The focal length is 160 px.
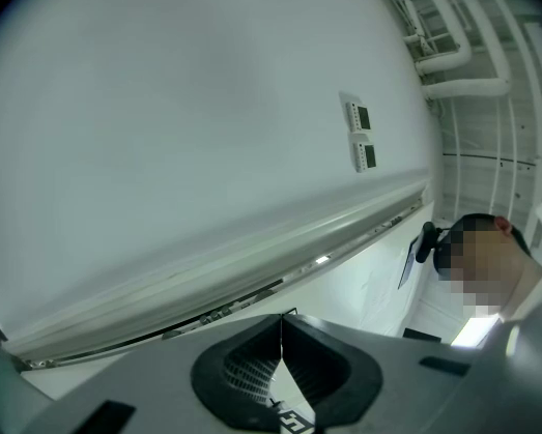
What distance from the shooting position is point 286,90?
0.948 feet

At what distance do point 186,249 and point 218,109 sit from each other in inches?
9.96

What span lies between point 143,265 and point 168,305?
0.09 metres

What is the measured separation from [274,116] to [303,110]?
0.07 meters

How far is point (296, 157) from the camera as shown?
31.7 centimetres

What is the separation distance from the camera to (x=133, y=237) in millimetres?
221

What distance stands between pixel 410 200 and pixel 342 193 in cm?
40.9

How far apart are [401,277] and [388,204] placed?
423mm

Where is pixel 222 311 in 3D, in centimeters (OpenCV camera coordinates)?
(-9.6, 17.8, 26.1)

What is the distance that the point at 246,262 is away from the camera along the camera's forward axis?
28.9 centimetres

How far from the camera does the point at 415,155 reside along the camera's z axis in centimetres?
51.3

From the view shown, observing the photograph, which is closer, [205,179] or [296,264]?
[205,179]

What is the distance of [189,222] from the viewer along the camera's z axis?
0.835 ft

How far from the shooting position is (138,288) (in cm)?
22.0

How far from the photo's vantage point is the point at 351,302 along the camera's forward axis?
423 mm

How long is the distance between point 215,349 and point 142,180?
0.27m

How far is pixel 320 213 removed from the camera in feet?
1.14

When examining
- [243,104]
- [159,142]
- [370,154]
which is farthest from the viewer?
[370,154]

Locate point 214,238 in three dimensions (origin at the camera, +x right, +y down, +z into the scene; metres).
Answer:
(-0.103, 0.038, 0.272)

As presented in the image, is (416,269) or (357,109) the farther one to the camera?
(416,269)

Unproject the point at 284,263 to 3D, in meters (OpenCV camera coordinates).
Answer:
(0.028, 0.098, 0.318)

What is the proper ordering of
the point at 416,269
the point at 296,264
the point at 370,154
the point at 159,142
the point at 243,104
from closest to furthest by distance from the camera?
the point at 159,142
the point at 243,104
the point at 296,264
the point at 370,154
the point at 416,269

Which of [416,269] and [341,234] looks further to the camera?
[416,269]
